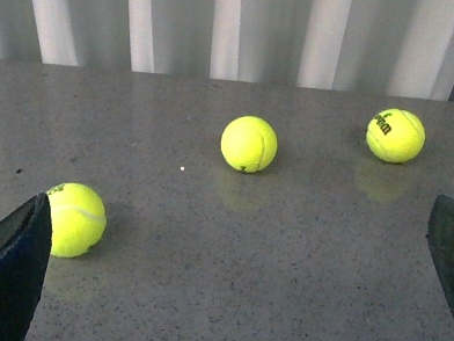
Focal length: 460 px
**Question:** How far is the ball at [249, 138] in front of your fingers, counting only the direction they point? Roughly is fine.
**Answer:** 367 millimeters.

**Question:** Horizontally speaking, is the ball at [249, 138] right of the tool tip? Return a boolean.
**Answer:** True

